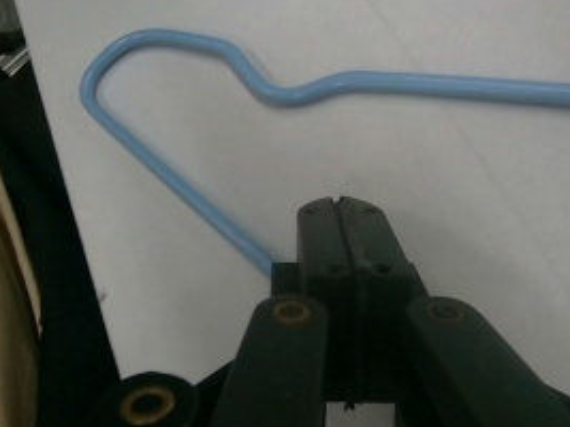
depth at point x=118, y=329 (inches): 5.2
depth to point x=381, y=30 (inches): 4.7
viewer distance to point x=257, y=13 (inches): 5.3
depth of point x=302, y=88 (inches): 4.8
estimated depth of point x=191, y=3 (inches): 5.7
